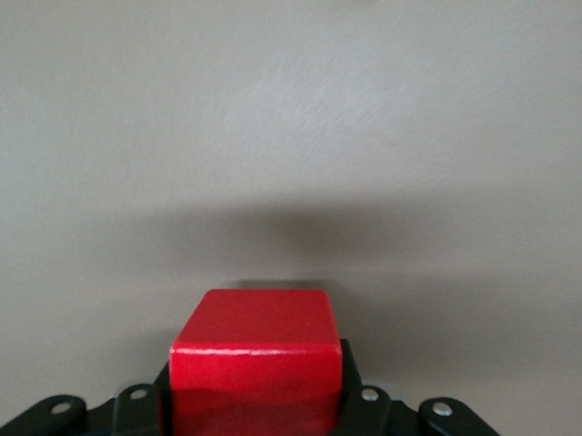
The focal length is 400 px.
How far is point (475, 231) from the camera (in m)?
0.179
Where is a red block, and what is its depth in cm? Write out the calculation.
Position in the image: (255, 358)
Edges: (170, 369), (341, 369)
Apparent span = 341 - 170 = 171 px
Real span ≈ 4.9 cm
Depth = focal length · real span / apparent span = 400 · 4.9 / 171 = 11.5 cm
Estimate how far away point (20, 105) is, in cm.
18.3
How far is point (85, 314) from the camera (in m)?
0.194
